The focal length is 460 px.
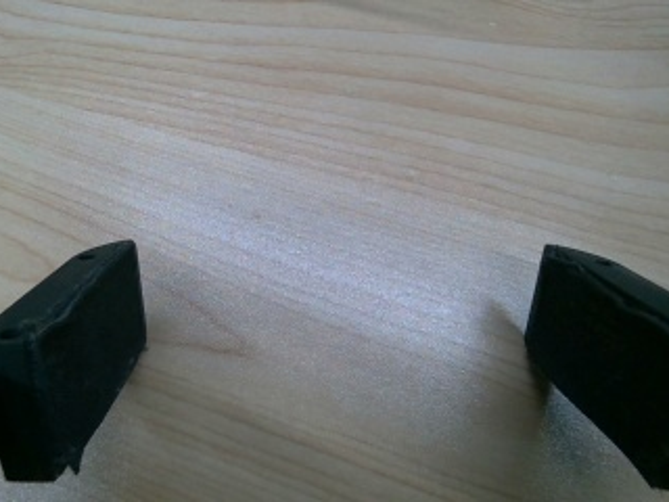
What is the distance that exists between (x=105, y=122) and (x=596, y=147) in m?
0.136

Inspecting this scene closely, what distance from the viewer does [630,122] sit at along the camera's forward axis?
135 millimetres

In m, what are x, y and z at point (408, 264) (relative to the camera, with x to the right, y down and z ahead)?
(0.017, 0.003, 0.110)

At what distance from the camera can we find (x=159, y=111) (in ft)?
0.410

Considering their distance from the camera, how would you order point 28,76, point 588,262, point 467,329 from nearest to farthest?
point 588,262, point 467,329, point 28,76

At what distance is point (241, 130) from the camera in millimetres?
124

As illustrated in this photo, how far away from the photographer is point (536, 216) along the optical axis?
0.118 metres

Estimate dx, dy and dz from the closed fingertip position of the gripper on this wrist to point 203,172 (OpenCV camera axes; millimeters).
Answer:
(-34, -27, 5)

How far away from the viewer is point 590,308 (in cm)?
7.5

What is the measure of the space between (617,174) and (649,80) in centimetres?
3.9

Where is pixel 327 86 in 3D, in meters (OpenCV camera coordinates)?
(-0.002, -0.048, 0.133)

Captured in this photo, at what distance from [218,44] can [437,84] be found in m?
0.068

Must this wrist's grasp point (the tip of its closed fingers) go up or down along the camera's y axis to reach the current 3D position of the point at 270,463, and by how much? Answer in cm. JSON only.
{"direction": "down", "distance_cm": 3.5}

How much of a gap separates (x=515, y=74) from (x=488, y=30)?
2.0 cm

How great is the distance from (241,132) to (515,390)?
92mm

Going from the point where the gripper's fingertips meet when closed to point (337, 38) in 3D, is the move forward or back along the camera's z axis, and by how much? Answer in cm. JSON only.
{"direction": "forward", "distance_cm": 3.0}

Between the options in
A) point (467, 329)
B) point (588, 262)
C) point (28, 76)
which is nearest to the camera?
point (588, 262)

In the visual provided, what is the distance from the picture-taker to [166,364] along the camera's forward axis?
95 millimetres

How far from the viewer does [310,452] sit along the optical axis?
0.090 meters

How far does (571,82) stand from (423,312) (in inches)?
3.49

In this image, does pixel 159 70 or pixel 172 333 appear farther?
pixel 159 70

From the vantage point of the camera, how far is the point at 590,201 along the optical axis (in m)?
0.121

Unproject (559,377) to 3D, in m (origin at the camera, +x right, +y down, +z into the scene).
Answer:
(0.039, 0.022, 0.083)

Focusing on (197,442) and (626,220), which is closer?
(197,442)

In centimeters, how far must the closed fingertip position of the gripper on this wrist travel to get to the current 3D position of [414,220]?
2.5

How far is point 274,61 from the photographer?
0.448 ft
